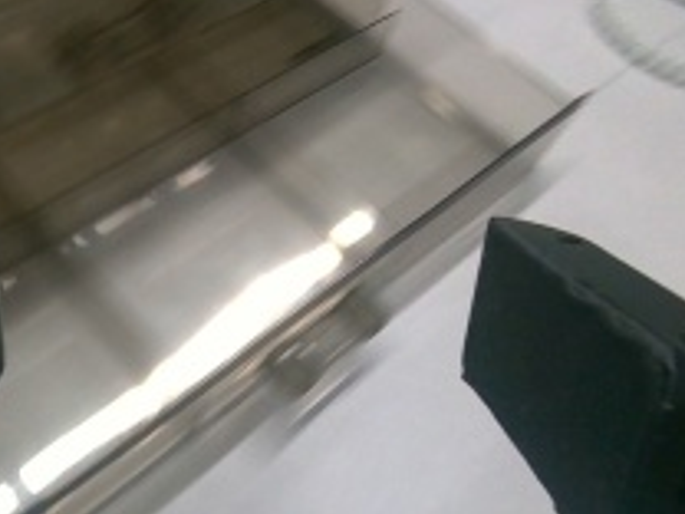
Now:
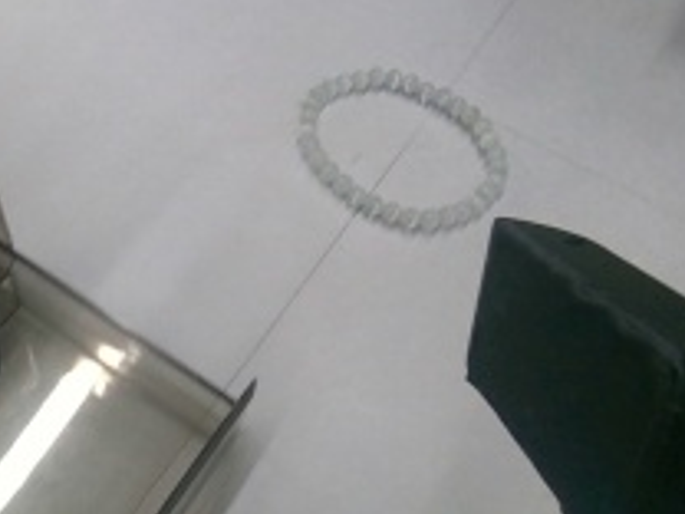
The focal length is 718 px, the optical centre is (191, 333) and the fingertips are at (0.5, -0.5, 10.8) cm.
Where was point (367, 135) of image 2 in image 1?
[647, 18]
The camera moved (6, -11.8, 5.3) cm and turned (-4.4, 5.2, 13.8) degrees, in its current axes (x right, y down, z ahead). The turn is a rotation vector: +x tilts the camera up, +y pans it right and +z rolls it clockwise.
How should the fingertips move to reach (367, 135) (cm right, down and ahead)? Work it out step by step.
Same point in image 1: (647, 18)
Lens distortion: small
With the camera's turn undone = (647, 18) rotated by (4.4, -5.2, -13.8) degrees = (485, -126)
Shift in y = -126 − 135 = -261 px
Pixels from centre = -126 − 333 = -459 px
Depth = (focal length × move down − pixels from centre × move ahead) ÷ shift = (718 × (-11.8) − (-459) × 5.3) ÷ (-261) = (-8472.4 − (-2432.7)) ÷ (-261) = -6039.7 ÷ (-261) = 23.1 cm
Right of the camera = (x − centre x) × depth ÷ focal length = (367 − 191) × 23.1 ÷ 718 = 5.7 cm
Down from the camera = (y − centre y) × depth ÷ focal length = (135 − 333) × 23.1 ÷ 718 = -6.4 cm
Offset = (right, down, depth) − fingertips = (5.7, -6.4, 23.1) − (0.5, -0.5, 10.8) = (5.2, -5.9, 12.3) cm
Between the fingers? no
